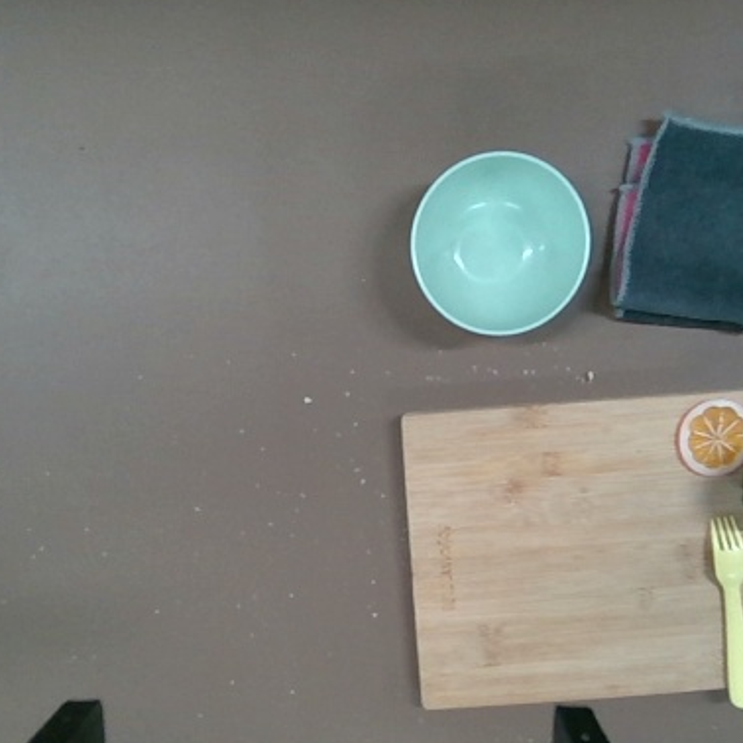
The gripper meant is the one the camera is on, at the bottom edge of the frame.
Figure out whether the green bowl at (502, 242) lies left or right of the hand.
right
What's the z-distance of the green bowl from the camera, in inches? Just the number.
21.5
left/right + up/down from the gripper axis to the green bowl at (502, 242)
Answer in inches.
3.9 to the right / 6.4 up
